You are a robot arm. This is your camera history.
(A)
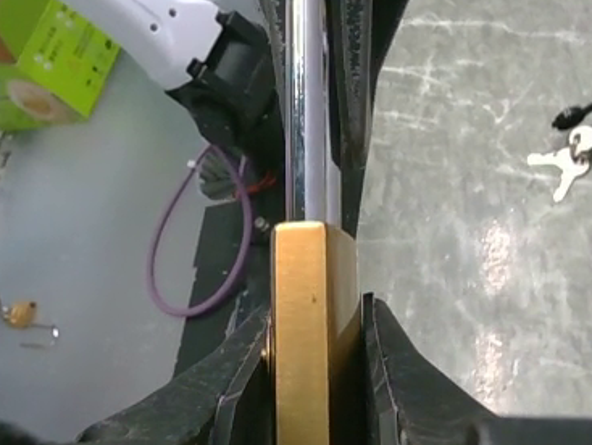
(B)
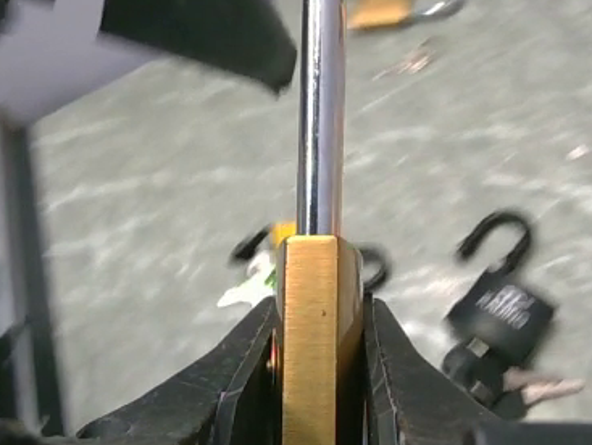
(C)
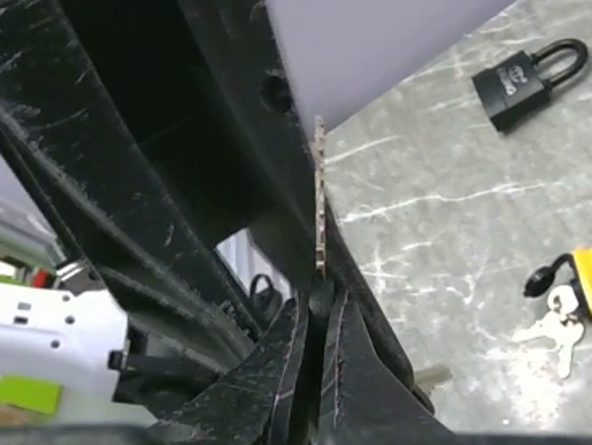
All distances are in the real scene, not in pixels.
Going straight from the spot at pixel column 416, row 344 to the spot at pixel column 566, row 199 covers 15 centimeters.
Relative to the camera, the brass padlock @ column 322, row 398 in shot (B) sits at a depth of 10 centimeters.
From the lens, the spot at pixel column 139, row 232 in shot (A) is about 67 centimeters away.
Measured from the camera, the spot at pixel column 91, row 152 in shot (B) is 64 centimeters away.
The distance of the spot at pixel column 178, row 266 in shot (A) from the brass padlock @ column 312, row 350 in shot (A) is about 53 centimeters.
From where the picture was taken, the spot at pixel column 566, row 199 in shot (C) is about 44 centimeters away.
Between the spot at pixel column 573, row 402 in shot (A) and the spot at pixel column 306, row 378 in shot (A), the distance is 34 centimeters.
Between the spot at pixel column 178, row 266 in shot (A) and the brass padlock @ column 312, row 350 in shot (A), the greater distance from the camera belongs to the spot at pixel column 178, row 266 in shot (A).
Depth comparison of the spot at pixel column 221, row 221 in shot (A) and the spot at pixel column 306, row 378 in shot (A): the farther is the spot at pixel column 221, row 221 in shot (A).
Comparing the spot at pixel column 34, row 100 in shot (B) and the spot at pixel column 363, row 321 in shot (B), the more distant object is the spot at pixel column 34, row 100 in shot (B).
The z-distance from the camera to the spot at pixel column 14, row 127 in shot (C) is 13 centimeters.
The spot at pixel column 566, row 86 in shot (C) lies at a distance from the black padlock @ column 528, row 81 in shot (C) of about 3 centimeters.
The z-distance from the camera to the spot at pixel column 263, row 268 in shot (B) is 49 centimeters.
